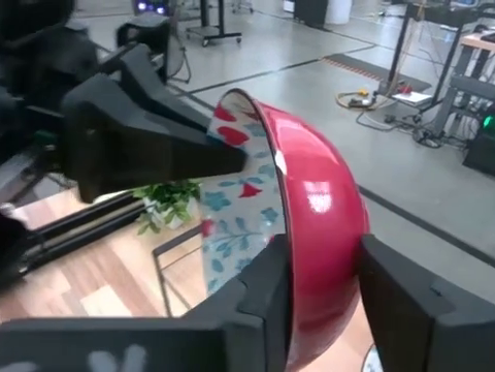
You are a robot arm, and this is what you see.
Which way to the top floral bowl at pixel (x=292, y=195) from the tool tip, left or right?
left
